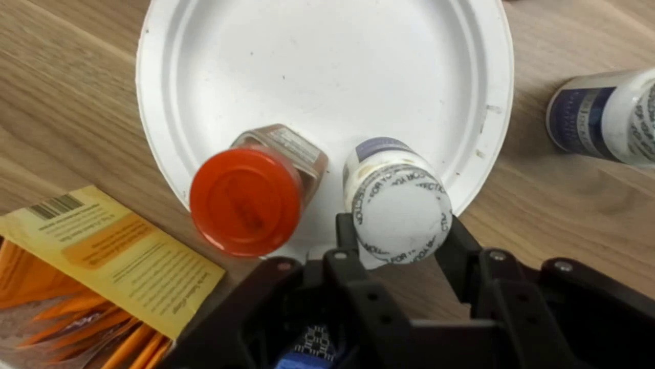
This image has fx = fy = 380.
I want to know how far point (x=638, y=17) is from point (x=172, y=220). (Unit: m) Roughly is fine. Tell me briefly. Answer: Straight-line distance, point (x=638, y=17) to point (x=172, y=220): 0.32 metres.
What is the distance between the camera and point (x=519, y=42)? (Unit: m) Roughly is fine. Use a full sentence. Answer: Point (x=519, y=42) is at a depth of 0.23 metres.
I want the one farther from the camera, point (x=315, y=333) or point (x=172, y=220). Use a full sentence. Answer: Looking at point (x=315, y=333) and point (x=172, y=220), the one further back is point (x=172, y=220).
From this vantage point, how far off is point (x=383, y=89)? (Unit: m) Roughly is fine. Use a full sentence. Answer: Point (x=383, y=89) is at a depth of 0.23 metres.
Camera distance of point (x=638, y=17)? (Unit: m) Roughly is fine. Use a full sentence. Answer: Judging by eye, point (x=638, y=17) is 0.22 metres from the camera.
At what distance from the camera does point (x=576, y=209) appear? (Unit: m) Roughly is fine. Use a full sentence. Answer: From the viewpoint of this photo, point (x=576, y=209) is 0.24 metres away.
